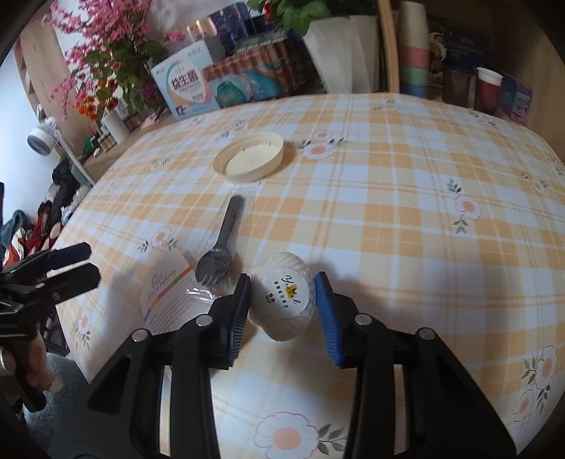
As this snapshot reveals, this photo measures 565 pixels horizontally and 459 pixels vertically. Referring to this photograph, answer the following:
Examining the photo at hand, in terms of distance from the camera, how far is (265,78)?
15.34 inches

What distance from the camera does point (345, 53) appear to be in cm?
30.3

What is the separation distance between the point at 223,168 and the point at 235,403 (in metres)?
0.251

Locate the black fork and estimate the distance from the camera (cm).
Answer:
(219,254), 16.8 cm

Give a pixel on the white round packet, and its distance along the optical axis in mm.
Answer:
(282, 300), 111 mm

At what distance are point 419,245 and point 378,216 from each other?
0.140 ft

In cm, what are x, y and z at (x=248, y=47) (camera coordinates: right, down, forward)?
(-9.7, -50.4, 45.4)

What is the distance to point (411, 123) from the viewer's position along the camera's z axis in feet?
0.806

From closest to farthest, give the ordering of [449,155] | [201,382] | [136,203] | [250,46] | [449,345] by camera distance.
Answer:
1. [201,382]
2. [449,345]
3. [449,155]
4. [136,203]
5. [250,46]

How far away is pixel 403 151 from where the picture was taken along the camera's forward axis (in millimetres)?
210

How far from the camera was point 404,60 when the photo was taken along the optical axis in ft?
0.906

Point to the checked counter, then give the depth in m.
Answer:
[388,197], 0.176 m

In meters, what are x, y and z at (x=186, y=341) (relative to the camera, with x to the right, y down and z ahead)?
(-0.034, 0.040, 0.062)

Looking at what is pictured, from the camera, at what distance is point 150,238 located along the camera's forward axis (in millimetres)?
222

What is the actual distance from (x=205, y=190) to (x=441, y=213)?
0.251 metres

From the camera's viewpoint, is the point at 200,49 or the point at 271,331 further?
the point at 200,49

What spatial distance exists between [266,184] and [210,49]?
0.511m

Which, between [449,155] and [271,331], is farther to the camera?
[449,155]

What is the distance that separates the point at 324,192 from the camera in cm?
19.7

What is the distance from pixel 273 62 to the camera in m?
0.368
